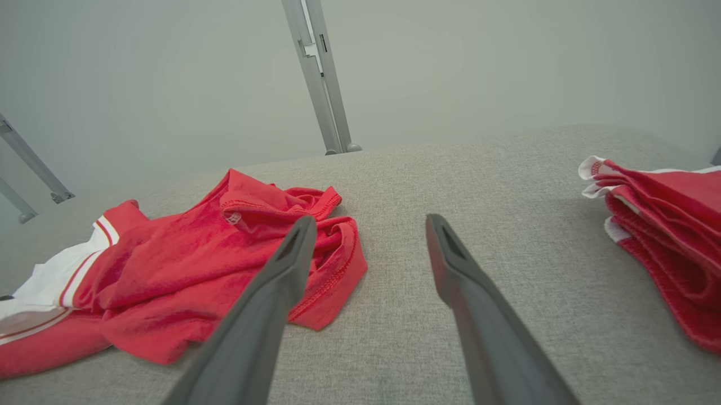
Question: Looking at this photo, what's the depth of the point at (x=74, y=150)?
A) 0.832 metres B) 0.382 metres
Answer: A)

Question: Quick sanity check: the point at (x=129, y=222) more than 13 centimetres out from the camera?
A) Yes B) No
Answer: A)

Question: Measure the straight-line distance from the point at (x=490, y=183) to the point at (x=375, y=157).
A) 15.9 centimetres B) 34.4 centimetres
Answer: A)

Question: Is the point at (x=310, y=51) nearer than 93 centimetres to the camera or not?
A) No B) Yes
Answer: B)

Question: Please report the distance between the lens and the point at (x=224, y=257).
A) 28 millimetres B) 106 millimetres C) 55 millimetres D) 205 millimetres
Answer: D)

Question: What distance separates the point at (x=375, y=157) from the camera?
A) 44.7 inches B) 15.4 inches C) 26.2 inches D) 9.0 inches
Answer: B)

